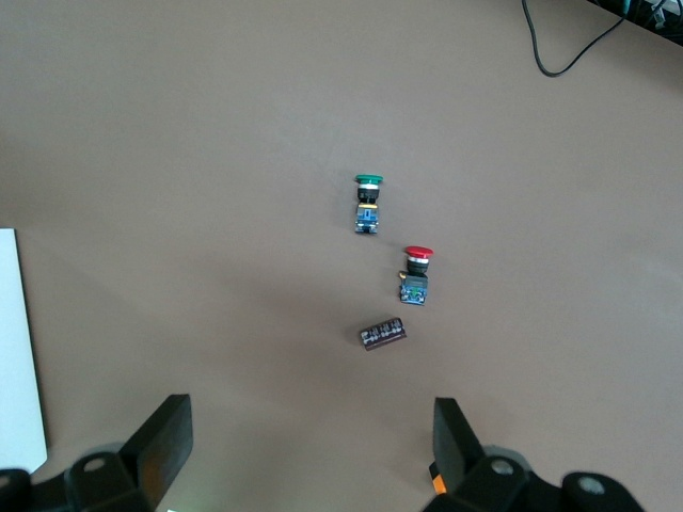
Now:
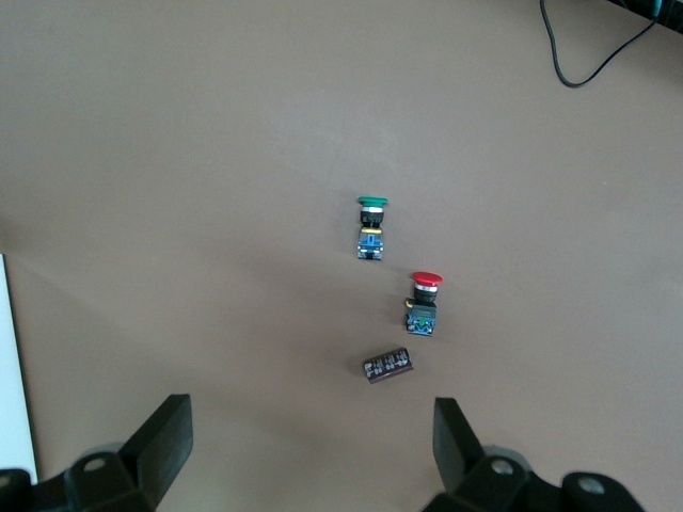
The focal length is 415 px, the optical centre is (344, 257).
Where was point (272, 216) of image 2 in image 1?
[275, 193]
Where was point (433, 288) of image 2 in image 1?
[425, 260]
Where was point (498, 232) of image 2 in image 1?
[485, 208]
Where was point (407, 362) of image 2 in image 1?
[400, 329]
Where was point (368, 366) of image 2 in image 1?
[365, 334]
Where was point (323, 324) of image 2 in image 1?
[322, 295]
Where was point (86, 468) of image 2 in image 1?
on the gripper
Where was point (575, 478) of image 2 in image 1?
on the gripper
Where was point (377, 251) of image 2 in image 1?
[373, 225]
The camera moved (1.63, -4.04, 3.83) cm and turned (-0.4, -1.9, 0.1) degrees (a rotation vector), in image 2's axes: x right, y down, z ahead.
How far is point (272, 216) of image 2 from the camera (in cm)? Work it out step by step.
Match in image 1: (275, 193)
Lens distortion: small
Without the rotation = (275, 193) rotated by (0.4, 1.9, -0.1) degrees = (289, 190)
Parallax in y = 190 - 216 = -26 px
Pixels from centre = 190 - 257 = -67 px
Depth = (focal length * move down - pixels from centre * move ahead) / parallax = (415 * (-4.04) - (-67) * 3.83) / (-26) = (-1676.6 - (-256.61)) / (-26) = -1419.99 / (-26) = 54.6 cm
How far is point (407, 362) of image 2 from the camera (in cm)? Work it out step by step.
Match in image 1: (400, 329)
Lens distortion: small
Without the rotation = (400, 329) rotated by (0.4, 1.9, -0.1) degrees = (414, 326)
Parallax in y = 326 - 362 = -36 px
Pixels from centre = 326 - 257 = 69 px
Depth = (focal length * move down - pixels from centre * move ahead) / parallax = (415 * (-4.04) - 69 * 3.83) / (-36) = (-1676.6 - 264.27) / (-36) = -1940.87 / (-36) = 53.9 cm
